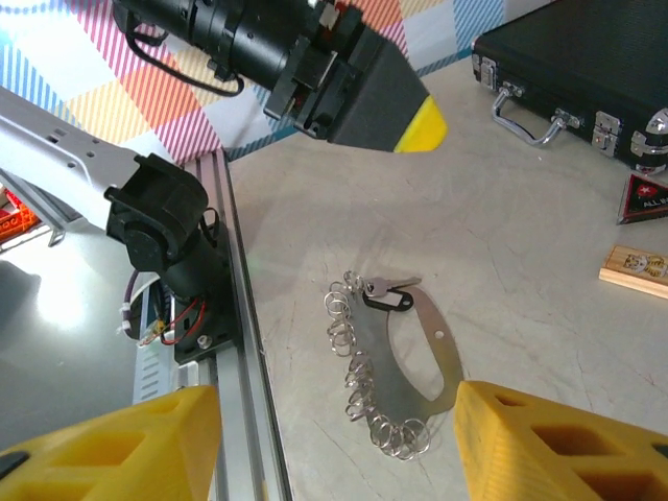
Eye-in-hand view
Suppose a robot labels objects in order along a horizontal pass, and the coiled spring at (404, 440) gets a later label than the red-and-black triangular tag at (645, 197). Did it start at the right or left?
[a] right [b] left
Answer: a
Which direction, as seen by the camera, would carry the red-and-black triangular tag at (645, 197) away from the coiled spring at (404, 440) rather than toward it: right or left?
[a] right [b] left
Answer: a
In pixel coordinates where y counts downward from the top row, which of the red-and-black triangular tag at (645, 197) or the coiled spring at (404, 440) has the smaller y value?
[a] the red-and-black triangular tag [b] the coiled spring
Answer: a
